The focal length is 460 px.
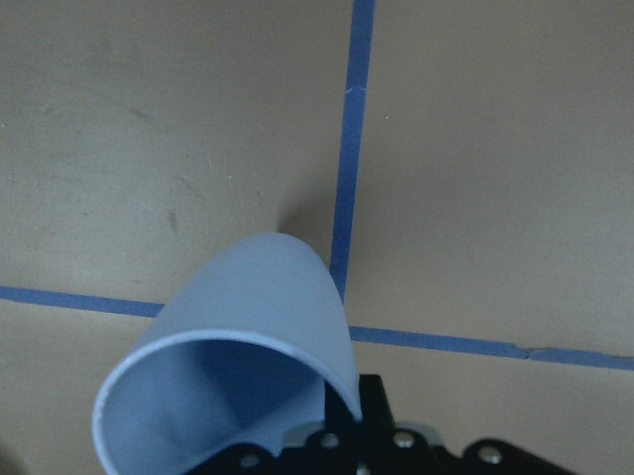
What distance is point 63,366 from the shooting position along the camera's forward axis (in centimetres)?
29.4

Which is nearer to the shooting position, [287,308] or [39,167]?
[287,308]

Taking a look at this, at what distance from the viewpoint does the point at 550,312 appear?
255 mm

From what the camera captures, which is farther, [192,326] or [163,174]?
[163,174]

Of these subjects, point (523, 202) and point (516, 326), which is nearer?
point (523, 202)

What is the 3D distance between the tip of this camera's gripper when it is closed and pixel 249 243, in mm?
83

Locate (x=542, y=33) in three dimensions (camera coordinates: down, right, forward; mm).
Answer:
(-93, 101, 208)

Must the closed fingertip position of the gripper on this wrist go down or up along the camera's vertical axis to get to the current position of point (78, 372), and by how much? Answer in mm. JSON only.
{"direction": "down", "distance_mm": 29}

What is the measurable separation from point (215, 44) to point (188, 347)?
0.463 feet

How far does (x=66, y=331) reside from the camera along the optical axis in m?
0.284

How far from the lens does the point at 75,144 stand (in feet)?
0.794

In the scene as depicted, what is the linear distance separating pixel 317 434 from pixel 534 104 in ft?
0.604

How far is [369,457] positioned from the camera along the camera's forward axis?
110 millimetres

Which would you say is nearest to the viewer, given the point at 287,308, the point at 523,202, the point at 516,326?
the point at 287,308

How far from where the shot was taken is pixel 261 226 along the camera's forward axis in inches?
9.83

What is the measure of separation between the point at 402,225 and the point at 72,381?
9.18 inches

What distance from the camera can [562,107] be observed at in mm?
218

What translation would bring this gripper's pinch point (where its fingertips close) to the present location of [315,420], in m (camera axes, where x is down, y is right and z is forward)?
(0.012, -0.013, 0.016)

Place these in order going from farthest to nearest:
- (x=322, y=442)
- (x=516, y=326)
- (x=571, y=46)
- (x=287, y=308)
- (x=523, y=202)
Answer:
(x=516, y=326)
(x=523, y=202)
(x=571, y=46)
(x=287, y=308)
(x=322, y=442)

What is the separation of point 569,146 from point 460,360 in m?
0.131

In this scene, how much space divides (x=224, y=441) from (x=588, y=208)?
0.672ft

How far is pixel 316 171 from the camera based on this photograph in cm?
23.8

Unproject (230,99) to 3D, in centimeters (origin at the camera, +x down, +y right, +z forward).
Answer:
(-6.8, -4.4, 22.8)

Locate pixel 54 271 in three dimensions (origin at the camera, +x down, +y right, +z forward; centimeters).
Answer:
(2.0, -15.5, 27.0)

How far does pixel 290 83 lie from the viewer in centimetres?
22.3

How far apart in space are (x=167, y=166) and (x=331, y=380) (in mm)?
160

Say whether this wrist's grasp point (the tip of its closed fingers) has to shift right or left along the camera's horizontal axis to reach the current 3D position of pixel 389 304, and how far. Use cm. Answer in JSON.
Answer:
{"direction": "right", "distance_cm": 2.8}
